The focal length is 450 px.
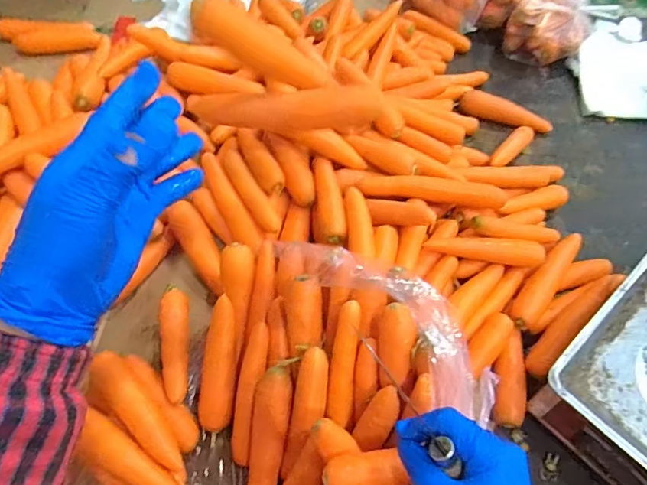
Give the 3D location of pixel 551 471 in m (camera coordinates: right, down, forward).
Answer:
(0.255, 0.256, 0.481)

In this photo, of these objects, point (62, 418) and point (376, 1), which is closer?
point (62, 418)

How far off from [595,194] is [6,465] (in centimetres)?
78.2

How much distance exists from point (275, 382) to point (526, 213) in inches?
16.54

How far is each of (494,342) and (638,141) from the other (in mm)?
507

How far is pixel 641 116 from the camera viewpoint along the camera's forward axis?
77.3 centimetres

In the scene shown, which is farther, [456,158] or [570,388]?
[456,158]

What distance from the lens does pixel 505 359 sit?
0.522 m

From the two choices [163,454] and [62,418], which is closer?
[62,418]

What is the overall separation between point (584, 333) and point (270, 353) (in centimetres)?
34.3

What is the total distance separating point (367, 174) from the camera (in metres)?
0.631

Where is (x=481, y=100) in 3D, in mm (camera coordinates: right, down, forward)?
(279, -250, 780)

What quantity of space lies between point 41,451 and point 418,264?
0.438 meters

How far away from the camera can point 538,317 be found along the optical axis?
535 millimetres

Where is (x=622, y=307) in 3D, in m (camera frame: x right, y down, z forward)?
(0.340, 0.074, 0.490)

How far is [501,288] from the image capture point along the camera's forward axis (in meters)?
0.564

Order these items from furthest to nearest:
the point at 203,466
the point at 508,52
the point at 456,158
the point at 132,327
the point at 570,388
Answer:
1. the point at 508,52
2. the point at 456,158
3. the point at 132,327
4. the point at 203,466
5. the point at 570,388

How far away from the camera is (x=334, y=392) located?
1.476 ft

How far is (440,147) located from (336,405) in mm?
397

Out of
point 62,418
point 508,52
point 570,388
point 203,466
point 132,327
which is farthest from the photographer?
point 508,52

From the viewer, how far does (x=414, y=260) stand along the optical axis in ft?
1.856

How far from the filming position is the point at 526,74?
0.880m

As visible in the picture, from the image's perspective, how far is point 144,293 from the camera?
0.612 metres
